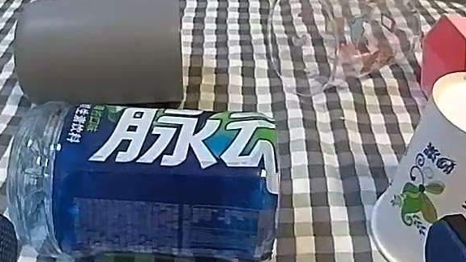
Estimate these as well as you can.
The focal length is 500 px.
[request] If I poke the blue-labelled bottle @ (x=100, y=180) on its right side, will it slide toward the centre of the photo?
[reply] no
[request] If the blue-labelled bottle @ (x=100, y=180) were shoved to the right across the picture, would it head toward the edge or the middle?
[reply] the middle
